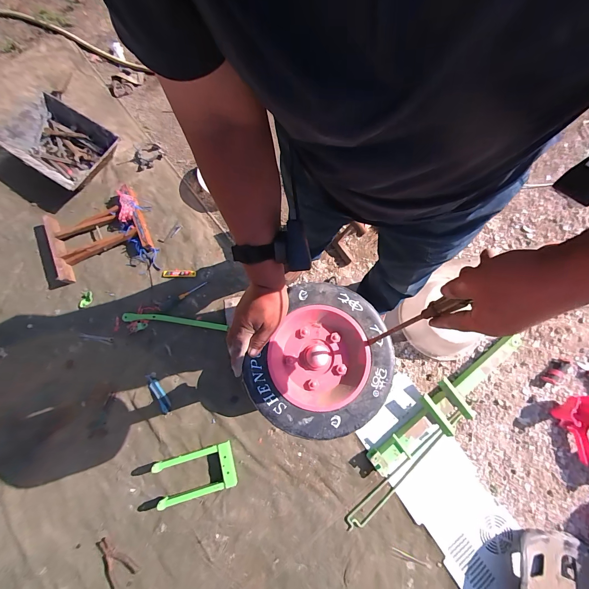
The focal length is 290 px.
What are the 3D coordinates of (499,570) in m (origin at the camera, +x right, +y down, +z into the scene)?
(0.672, 0.904, 0.942)

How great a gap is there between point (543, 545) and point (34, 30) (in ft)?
9.47

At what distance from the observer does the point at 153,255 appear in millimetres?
1194

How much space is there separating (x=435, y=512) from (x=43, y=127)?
212.1 cm

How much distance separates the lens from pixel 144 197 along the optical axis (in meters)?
1.23

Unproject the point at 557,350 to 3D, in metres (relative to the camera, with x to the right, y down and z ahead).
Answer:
(1.057, 0.225, 1.154)

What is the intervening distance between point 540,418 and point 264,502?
1067mm

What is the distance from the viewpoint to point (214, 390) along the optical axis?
1.11 metres

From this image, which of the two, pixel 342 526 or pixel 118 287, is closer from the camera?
pixel 342 526

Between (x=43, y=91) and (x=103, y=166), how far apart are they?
387 millimetres

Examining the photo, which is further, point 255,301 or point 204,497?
point 204,497

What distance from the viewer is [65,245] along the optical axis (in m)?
1.16

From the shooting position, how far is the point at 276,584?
95.4 cm

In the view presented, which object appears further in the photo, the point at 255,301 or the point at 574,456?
the point at 574,456

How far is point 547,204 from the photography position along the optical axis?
4.283 feet

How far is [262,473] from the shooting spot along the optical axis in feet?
3.40

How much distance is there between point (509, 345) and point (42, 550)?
1811mm

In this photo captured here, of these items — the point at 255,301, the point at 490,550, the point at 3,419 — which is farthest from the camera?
the point at 3,419

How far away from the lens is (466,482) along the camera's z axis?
103.4 centimetres

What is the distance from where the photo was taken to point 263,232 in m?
0.37

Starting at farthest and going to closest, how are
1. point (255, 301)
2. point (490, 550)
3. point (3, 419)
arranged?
point (3, 419), point (490, 550), point (255, 301)

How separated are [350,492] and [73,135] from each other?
1781 mm

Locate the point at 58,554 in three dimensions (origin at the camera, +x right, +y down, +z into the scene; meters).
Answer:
(-0.798, 0.878, 0.971)
